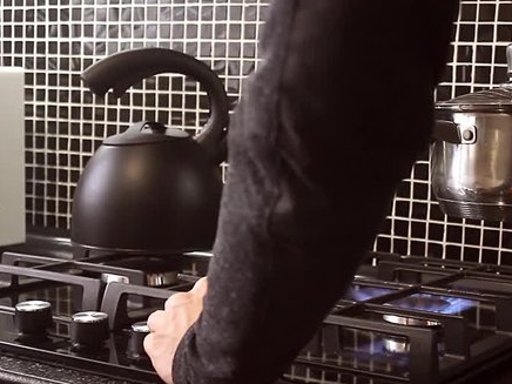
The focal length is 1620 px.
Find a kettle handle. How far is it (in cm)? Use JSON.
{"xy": [161, 64], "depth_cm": 191.4}
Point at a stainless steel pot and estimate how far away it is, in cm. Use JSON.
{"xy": [492, 147], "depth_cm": 169.2}
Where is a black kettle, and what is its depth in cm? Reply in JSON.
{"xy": [152, 166], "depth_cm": 189.7}
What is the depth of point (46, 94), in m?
2.392
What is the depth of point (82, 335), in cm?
160.9
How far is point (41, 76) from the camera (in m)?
2.399
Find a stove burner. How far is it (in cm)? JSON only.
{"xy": [435, 303], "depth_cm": 180.0}
